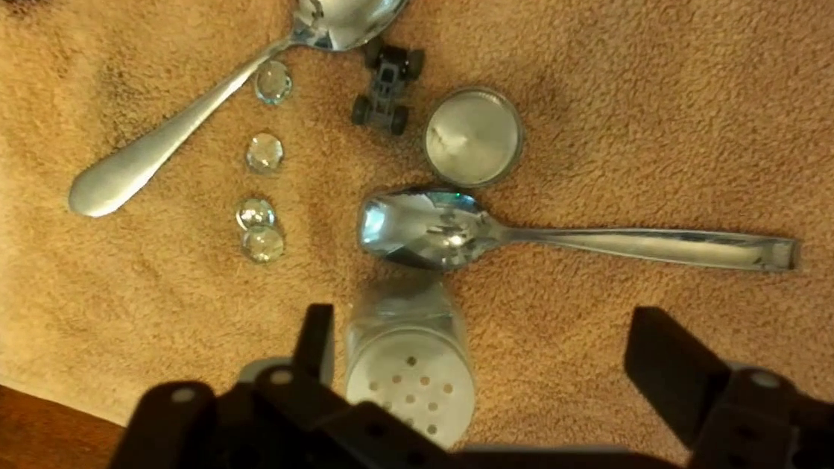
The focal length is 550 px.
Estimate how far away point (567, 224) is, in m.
0.257
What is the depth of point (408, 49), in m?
0.248
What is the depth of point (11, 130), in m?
0.257
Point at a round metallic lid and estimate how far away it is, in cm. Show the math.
Location: (474, 139)
Edge pixels: (445, 179), (501, 96)
Apparent size = sqrt((501 - 445)^2 + (179 - 96)^2) = 100 px
Real size: about 4.4 cm
Depth = focal length * real size / apparent size = 550 * 4.4 / 100 = 24.2 cm
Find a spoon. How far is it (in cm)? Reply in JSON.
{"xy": [639, 241], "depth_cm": 25.4}
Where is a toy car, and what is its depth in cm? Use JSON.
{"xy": [384, 89], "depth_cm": 23.8}
